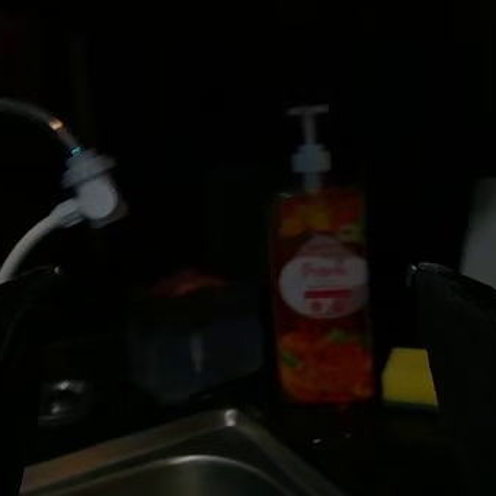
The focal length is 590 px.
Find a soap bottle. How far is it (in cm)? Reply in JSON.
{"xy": [320, 248], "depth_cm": 50.3}
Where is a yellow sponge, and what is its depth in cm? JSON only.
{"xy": [408, 376], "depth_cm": 50.8}
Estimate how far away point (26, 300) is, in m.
0.087
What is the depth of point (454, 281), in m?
0.093
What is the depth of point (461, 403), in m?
0.087
